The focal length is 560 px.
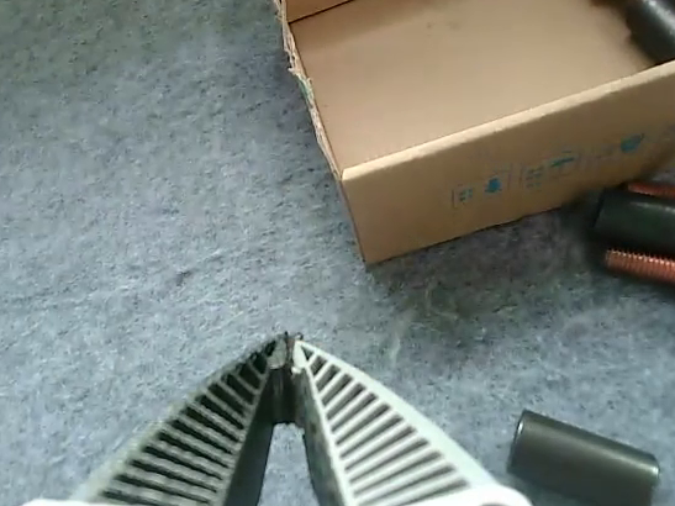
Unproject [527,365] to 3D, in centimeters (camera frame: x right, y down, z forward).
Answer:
(5.9, 3.5, 17.4)

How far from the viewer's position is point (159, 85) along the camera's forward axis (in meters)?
0.282

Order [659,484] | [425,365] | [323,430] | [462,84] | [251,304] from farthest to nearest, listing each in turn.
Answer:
[462,84], [251,304], [425,365], [659,484], [323,430]

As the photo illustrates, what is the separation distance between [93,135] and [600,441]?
25.2 centimetres

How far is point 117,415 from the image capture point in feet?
0.638

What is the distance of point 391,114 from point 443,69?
3.1 cm

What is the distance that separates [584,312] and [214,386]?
12.4 centimetres

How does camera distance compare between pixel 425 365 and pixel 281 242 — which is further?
pixel 281 242

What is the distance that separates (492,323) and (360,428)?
0.317ft

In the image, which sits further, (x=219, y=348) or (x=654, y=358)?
(x=219, y=348)

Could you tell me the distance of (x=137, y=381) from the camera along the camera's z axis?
0.655 feet

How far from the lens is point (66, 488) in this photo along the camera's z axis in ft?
0.607

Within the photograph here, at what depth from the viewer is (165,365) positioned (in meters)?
0.200

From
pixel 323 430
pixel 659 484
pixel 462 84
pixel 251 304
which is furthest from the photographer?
pixel 462 84

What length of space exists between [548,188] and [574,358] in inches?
2.18

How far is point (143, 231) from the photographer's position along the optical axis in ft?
0.773

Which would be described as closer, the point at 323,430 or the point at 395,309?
the point at 323,430

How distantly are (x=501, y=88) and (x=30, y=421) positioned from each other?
223mm

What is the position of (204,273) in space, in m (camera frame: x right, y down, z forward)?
(-0.052, 0.008, 0.218)

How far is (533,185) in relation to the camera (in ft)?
0.598

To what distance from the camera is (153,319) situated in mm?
212

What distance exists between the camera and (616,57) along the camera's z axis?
0.743 ft

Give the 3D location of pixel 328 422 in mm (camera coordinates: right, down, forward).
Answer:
(-2, 31, 101)
